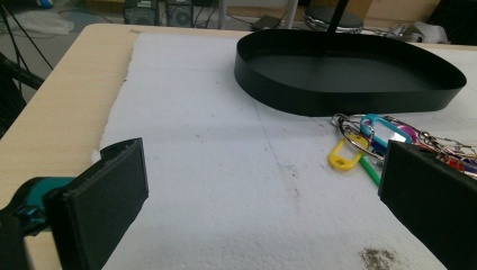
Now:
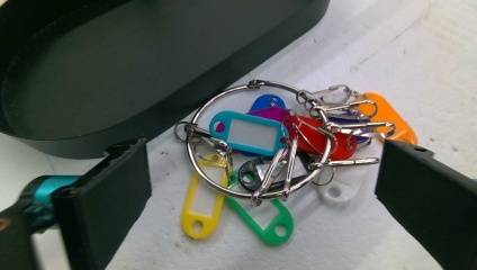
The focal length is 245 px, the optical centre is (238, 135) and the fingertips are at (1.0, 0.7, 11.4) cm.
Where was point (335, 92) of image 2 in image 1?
[449, 142]
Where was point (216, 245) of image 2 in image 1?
[348, 178]
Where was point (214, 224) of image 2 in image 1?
[351, 165]
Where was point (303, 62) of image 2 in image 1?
[423, 124]
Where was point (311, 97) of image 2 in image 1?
[431, 135]
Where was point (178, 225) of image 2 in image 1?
[325, 158]
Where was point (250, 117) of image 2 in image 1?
[390, 124]
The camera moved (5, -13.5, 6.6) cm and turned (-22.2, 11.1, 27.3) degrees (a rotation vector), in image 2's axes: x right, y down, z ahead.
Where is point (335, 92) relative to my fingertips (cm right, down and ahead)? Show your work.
Match in image 1: (449, 142)
Lens distortion: small
With the camera's turn undone = (449, 142) rotated by (22.2, -11.1, -27.3) degrees = (359, -38)
Parallax in y = -38 - 92 = -130 px
Pixels from centre = -38 - 135 = -173 px
Depth = (focal length * move down - pixels from centre * move ahead) / parallax = (245 * (-13.5) - (-173) * 6.6) / (-130) = (-3307.5 - (-1141.8)) / (-130) = -2165.7 / (-130) = 16.7 cm
Right of the camera = (x - centre x) * depth / focal length = (335 - 238) * 16.7 / 245 = 6.6 cm
Down from the camera = (y - centre y) * depth / focal length = (92 - 135) * 16.7 / 245 = -2.9 cm
From the fingertips = (right, down, depth) - fingertips = (6.6, -2.9, 16.7) - (1.0, 0.7, 11.4) = (5.6, -3.6, 5.3) cm
Between the fingers? no
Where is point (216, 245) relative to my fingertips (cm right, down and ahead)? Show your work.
Match in image 1: (348, 178)
Lens distortion: small
With the camera's turn undone = (348, 178) rotated by (22.2, -11.1, -27.3) degrees = (284, 42)
Parallax in y = 42 - 245 = -203 px
Pixels from centre = 42 - 135 = -93 px
Depth = (focal length * move down - pixels from centre * move ahead) / parallax = (245 * (-13.5) - (-93) * 6.6) / (-203) = (-3307.5 - (-613.8)) / (-203) = -2693.7 / (-203) = 13.3 cm
Right of the camera = (x - centre x) * depth / focal length = (216 - 238) * 13.3 / 245 = -1.2 cm
Down from the camera = (y - centre y) * depth / focal length = (245 - 135) * 13.3 / 245 = 6.0 cm
From the fingertips = (right, down, depth) - fingertips = (-1.2, 6.0, 13.3) - (1.0, 0.7, 11.4) = (-2.2, 5.3, 1.9) cm
Between the fingers? no
